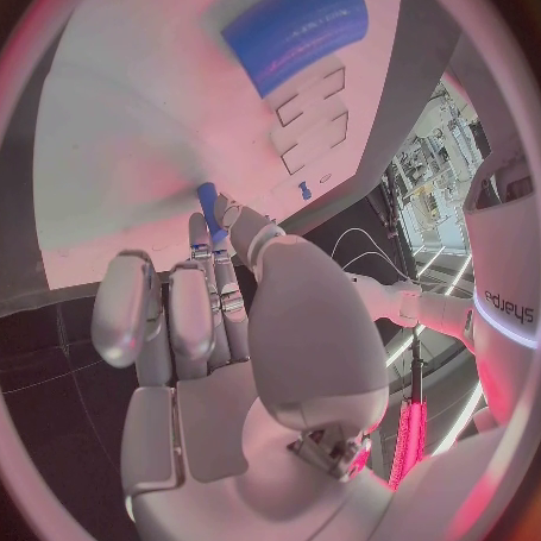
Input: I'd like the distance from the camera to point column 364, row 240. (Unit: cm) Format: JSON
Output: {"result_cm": 69.6}
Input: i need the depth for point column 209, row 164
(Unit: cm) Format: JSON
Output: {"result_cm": 11.7}
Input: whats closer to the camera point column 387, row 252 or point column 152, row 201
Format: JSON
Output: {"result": "point column 152, row 201"}
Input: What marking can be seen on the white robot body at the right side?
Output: It has the word "sharpa" in dark letters, which appears upside down.
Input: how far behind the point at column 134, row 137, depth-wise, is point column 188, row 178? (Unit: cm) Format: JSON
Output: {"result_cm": 5.7}
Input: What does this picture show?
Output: A grey robotic hand holds a small blue object over a white surface, with a larger blue object and some metal clip-like pieces lying nearby and a robot arm to the right.
